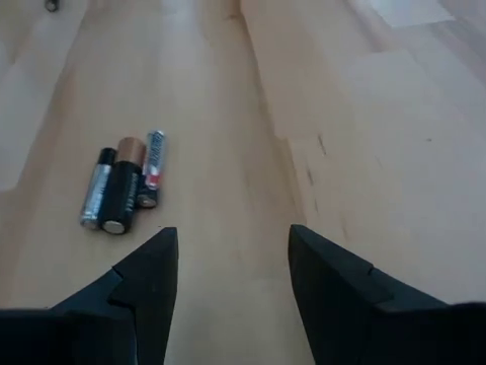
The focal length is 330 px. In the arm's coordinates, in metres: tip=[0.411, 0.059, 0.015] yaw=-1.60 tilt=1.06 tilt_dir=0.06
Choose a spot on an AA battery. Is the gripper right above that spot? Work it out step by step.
AA battery: at (119, 197)
Where the gripper would land: (233, 272)
Gap right in the image ≈ -0.047 m
Gap up in the image ≈ 0.032 m
Image right, in the arm's axes = (cos(yaw), sin(yaw)) = (cos(-1.60), sin(-1.60)) = (-0.029, -1.000)
Image up, in the arm's axes = (-sin(yaw), cos(yaw)) = (1.000, -0.029)
Move = gap right · image right + gap up · image up = -0.047 · (-0.029, -1.000) + 0.032 · (1.000, -0.029) = (0.033, 0.046) m
New position = tip + move = (0.411, 0.059) + (0.033, 0.046) = (0.444, 0.105) m
Distance to move = √(0.033² + 0.046²) = 0.057 m
Lined up (within 0.02 m)? 0.057 ≥ 0.02, so no
